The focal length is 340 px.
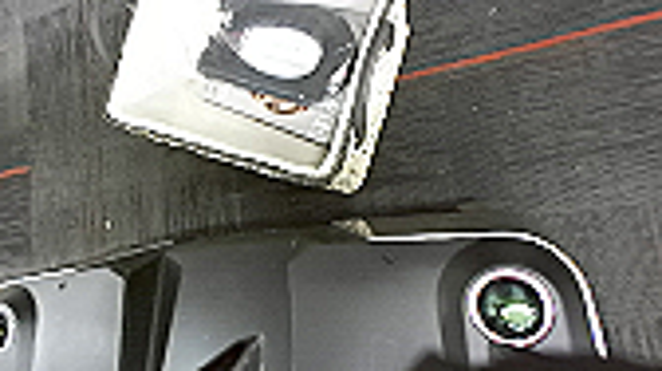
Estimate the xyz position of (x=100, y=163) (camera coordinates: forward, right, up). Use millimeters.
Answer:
(726, -468, 52)

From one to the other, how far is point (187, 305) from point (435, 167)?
0.393m

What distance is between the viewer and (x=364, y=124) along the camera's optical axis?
402 millimetres

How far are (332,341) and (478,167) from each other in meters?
0.354

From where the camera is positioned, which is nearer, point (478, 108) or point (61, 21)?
point (478, 108)

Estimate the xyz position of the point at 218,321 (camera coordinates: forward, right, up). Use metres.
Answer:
(0.364, -0.109, -0.141)

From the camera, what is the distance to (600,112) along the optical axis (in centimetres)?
47.1

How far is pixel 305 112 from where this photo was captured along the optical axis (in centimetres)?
53.1

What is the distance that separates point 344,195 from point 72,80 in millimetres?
674

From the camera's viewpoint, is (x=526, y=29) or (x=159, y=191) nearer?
(x=526, y=29)

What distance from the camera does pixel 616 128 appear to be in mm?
465

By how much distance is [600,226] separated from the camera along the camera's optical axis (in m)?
0.463

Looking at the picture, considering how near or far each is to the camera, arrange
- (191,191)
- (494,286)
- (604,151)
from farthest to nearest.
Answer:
(191,191), (604,151), (494,286)

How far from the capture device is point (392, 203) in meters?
0.547

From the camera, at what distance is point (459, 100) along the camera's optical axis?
529 mm

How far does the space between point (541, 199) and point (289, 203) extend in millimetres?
384

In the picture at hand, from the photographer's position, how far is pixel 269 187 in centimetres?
60.9
